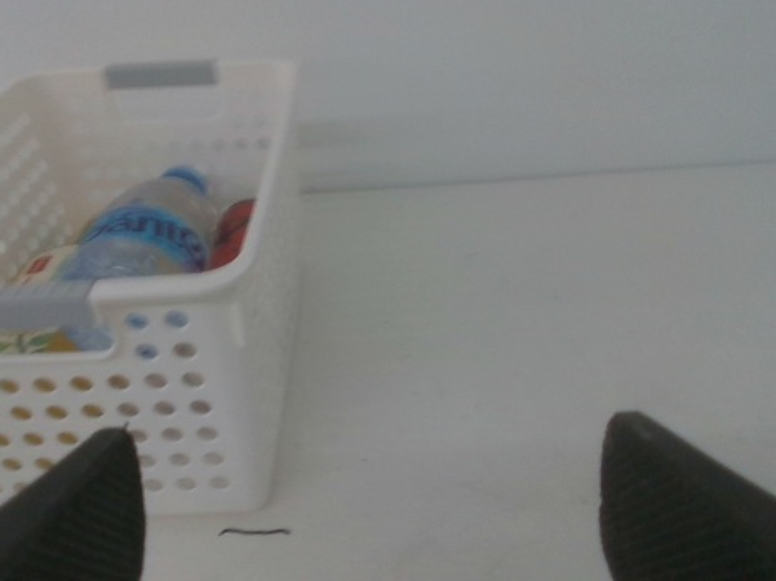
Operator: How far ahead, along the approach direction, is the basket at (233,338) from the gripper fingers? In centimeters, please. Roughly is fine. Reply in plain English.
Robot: Estimated 15 centimetres.
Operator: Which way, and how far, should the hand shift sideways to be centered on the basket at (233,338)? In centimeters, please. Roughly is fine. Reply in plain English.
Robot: I'd say 5 centimetres left.
